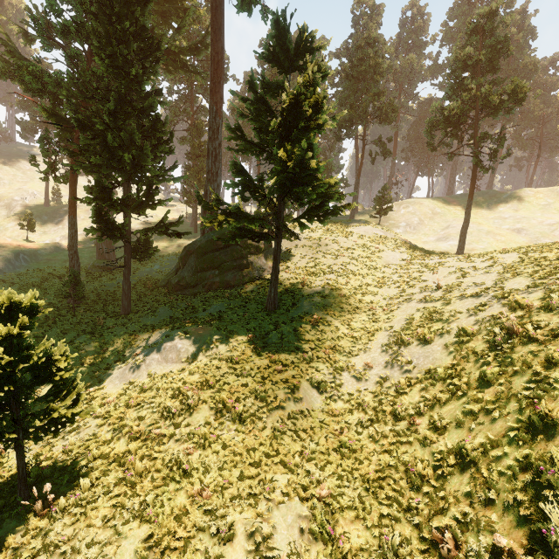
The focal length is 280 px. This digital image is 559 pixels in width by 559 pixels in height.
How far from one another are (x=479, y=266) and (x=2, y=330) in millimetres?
22368

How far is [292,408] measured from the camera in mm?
10875

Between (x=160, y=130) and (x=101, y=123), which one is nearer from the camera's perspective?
(x=101, y=123)

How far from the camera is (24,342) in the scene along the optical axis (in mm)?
8266

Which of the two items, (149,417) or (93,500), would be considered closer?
(93,500)

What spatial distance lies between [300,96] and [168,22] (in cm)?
3077

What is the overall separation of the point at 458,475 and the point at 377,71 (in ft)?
141

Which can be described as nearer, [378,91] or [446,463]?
[446,463]

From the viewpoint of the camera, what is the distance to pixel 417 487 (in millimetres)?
7645

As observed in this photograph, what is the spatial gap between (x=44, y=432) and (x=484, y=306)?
53.6ft

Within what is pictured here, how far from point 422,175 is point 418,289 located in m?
58.9

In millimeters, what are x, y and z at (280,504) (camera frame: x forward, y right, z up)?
(7160, 34, -5762)

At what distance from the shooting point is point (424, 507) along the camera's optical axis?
23.4 feet

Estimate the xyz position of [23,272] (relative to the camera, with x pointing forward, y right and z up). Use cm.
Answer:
(2884, -2646, 77)

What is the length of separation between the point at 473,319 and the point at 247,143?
586 inches

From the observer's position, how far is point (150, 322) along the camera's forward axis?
66.0 ft

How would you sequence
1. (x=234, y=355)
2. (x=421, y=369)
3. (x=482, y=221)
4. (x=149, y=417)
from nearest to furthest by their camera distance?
(x=149, y=417) → (x=421, y=369) → (x=234, y=355) → (x=482, y=221)

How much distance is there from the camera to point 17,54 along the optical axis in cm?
2534

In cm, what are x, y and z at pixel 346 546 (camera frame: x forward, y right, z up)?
(641, 153, -612)

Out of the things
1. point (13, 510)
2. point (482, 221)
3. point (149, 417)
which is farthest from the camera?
point (482, 221)

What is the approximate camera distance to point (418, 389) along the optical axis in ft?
34.2

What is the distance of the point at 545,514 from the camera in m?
5.21

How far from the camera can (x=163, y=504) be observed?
7.18 m
